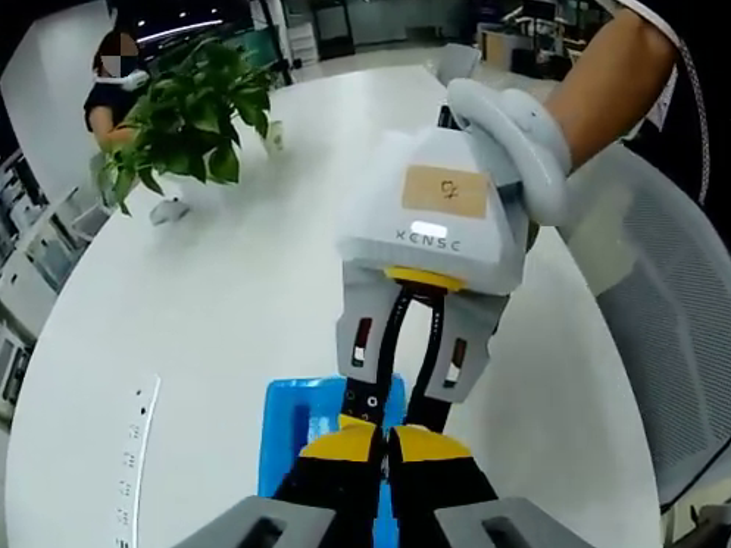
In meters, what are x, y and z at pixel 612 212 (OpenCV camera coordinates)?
(0.340, -0.091, 0.324)

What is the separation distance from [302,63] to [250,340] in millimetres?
6904

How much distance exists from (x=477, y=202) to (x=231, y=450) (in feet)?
1.058

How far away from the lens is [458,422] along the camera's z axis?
0.832ft

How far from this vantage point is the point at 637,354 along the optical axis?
0.265 m

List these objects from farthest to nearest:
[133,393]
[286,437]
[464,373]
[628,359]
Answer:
[133,393] → [628,359] → [286,437] → [464,373]

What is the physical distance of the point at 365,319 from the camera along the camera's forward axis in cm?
15.8

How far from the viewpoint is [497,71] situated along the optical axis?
12.852 ft

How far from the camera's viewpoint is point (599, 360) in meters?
0.256

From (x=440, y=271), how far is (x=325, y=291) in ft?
1.015

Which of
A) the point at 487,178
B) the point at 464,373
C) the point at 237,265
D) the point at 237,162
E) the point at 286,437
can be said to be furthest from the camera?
the point at 237,162

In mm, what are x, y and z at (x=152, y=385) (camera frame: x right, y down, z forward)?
(-294, 148, 330)

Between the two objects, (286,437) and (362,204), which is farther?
(286,437)

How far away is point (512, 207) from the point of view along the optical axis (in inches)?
3.96

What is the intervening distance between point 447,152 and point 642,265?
379 mm

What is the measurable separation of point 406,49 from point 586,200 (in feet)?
20.825

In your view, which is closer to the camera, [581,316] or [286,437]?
[286,437]

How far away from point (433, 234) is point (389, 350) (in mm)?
91

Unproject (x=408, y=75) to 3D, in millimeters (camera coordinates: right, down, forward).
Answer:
(180, -908, 1198)

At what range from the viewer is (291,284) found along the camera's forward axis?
410 millimetres

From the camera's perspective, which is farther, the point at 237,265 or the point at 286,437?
the point at 237,265

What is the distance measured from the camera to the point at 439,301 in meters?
0.153

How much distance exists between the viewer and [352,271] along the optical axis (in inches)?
6.10
